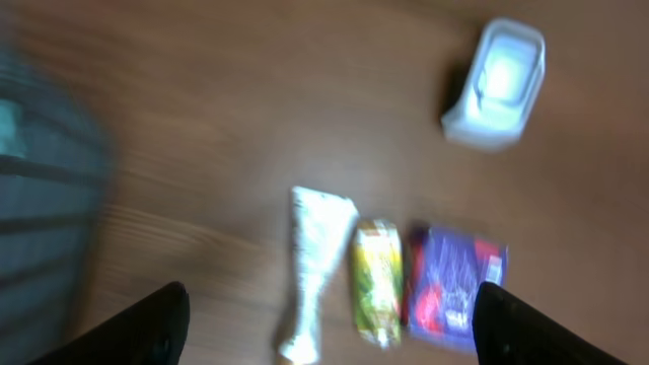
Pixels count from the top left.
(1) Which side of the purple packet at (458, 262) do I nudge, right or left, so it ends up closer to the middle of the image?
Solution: Right.
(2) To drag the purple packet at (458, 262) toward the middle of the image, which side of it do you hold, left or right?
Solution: Left.
